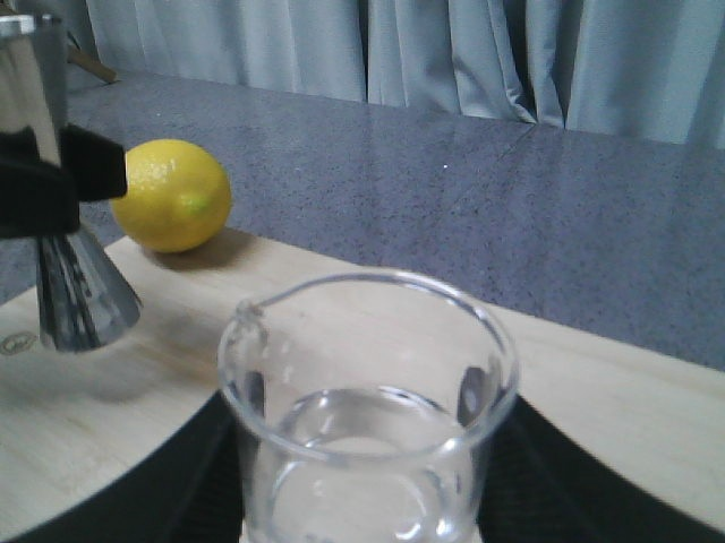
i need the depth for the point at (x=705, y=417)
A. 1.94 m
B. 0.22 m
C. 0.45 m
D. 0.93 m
B. 0.22 m
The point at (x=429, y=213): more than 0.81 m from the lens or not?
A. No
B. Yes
A. No
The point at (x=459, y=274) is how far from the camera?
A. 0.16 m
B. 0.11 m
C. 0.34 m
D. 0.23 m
C. 0.34 m
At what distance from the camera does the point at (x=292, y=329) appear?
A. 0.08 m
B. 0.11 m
B. 0.11 m
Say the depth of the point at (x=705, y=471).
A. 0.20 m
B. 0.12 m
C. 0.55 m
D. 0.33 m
A. 0.20 m
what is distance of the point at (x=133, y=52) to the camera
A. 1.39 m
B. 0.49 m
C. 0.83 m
C. 0.83 m
